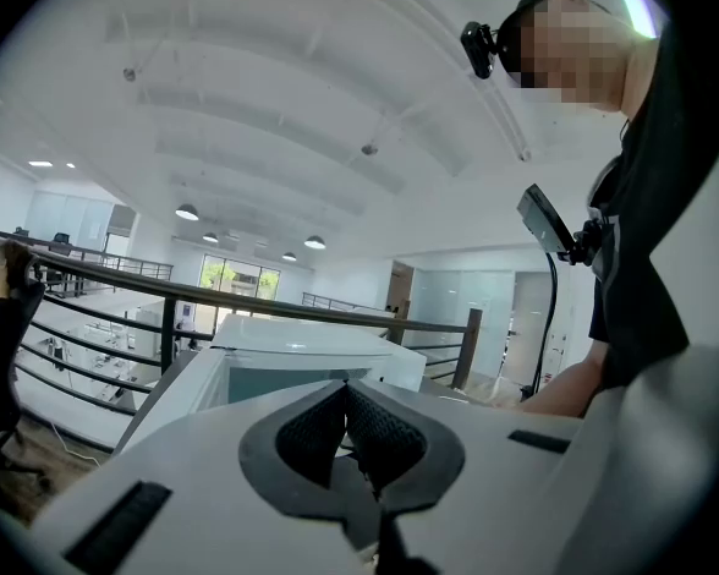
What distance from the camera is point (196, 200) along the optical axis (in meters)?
4.04

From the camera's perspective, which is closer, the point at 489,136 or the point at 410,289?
the point at 489,136

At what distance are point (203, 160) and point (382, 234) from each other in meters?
4.53

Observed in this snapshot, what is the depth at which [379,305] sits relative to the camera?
4665 mm

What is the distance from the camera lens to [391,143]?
269.0cm

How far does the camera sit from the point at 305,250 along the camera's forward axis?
6.52 meters

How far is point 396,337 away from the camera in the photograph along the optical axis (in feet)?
13.78

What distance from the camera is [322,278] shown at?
653.0cm

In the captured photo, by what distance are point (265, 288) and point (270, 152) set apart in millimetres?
4270

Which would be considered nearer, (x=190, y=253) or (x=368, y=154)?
(x=368, y=154)

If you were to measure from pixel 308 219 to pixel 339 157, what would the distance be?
266.5cm

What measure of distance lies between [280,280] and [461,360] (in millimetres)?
5805

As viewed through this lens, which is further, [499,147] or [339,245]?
[339,245]

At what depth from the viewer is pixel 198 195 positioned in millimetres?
3914

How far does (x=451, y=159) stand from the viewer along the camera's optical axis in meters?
2.67

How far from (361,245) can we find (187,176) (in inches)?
195.23

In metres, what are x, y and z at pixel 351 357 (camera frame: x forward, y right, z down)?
(0.367, -0.015, 0.145)

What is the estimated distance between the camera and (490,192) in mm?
2467

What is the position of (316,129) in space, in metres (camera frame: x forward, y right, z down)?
(2.539, -0.707, -2.722)

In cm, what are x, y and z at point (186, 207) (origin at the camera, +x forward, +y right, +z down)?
(272.9, -353.0, -165.9)

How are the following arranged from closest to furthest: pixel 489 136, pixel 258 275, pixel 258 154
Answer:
pixel 489 136 → pixel 258 154 → pixel 258 275

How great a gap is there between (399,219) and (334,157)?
1867mm

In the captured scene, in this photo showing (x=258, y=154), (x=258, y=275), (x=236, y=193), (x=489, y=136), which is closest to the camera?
(x=489, y=136)
